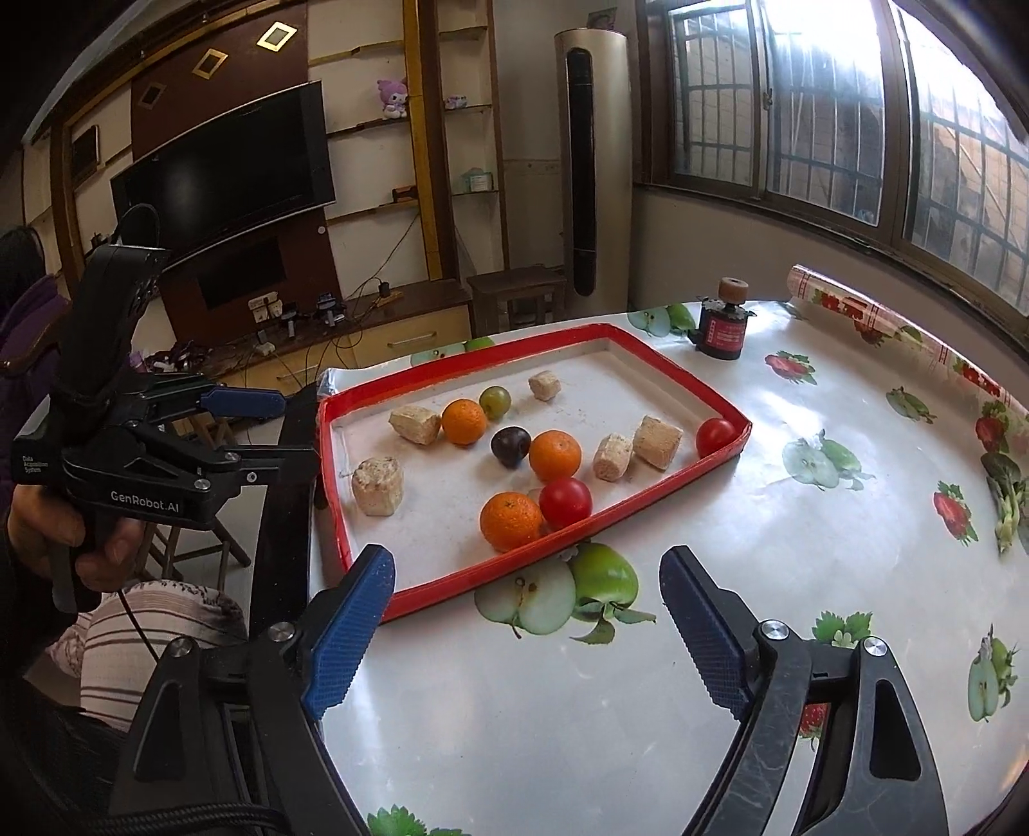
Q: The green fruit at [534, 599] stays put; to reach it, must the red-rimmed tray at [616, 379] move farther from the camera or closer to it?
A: closer
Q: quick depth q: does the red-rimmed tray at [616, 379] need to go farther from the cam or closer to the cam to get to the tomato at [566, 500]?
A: closer
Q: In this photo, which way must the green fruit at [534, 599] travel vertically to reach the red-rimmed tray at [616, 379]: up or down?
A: up
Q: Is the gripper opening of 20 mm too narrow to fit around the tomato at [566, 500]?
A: yep
